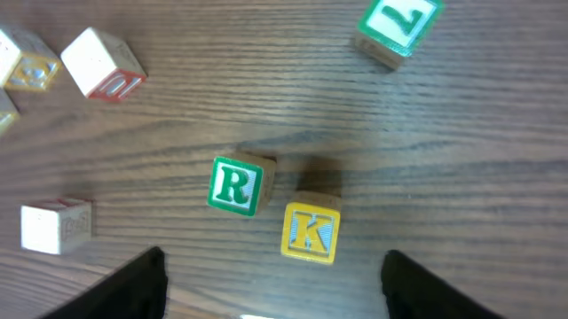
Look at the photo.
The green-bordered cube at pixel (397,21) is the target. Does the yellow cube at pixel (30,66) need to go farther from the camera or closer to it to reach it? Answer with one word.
Closer

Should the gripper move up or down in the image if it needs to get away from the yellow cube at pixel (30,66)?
Down

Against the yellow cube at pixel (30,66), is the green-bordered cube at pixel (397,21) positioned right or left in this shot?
Right

